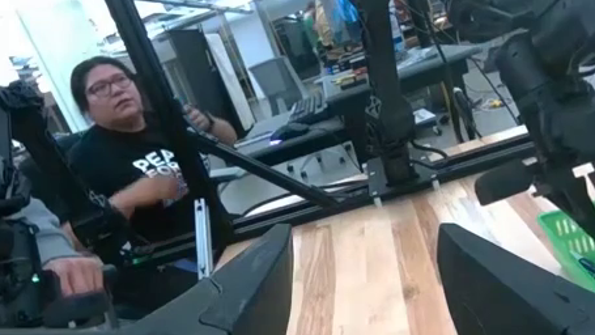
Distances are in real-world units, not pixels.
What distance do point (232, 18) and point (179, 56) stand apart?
995mm

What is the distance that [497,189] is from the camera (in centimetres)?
37.0

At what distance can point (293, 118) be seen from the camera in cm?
132.0

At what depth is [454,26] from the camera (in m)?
0.403

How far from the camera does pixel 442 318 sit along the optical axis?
433mm

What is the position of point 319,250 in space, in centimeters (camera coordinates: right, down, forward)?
(3.6, 13.2, 67.7)

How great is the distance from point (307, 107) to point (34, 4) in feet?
10.608

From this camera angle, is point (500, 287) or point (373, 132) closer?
point (500, 287)

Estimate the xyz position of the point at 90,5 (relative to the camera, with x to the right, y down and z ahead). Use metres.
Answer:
(-1.846, -1.448, 3.901)

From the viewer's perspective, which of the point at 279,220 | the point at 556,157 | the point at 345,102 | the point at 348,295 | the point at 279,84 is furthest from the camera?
the point at 279,84

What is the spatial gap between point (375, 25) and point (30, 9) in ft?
12.500

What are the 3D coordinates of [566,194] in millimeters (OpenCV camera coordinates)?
(241, 24, 363)

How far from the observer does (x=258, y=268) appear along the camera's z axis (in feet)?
0.263

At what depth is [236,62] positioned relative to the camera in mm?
4601

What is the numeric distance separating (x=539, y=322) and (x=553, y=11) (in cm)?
34.9

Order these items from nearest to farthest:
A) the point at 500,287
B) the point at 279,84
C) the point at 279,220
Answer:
the point at 500,287 < the point at 279,220 < the point at 279,84

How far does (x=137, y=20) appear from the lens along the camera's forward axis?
28.69 inches

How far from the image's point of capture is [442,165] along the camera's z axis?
77.1cm

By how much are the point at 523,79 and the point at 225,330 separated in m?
0.379

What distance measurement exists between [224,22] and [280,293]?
4.737 meters

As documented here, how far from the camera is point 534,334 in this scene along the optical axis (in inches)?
2.48

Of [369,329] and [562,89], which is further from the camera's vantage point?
[369,329]

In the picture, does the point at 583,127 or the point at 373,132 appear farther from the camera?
the point at 373,132
